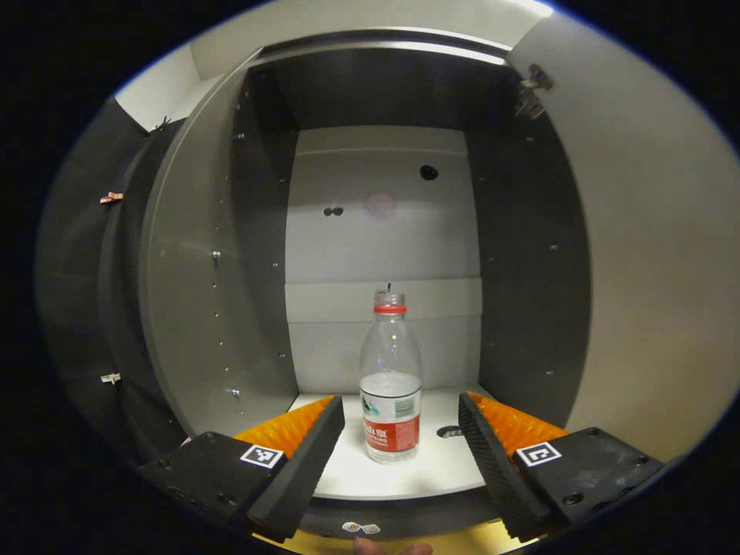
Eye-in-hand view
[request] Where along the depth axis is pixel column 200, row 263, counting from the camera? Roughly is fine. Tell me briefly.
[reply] Approximately 19 centimetres.
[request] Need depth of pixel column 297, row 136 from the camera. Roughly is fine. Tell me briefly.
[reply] 42 centimetres, roughly.
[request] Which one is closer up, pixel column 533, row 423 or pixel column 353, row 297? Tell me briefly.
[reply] pixel column 533, row 423
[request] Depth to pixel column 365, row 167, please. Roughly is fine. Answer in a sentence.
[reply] I'd say 43 centimetres.
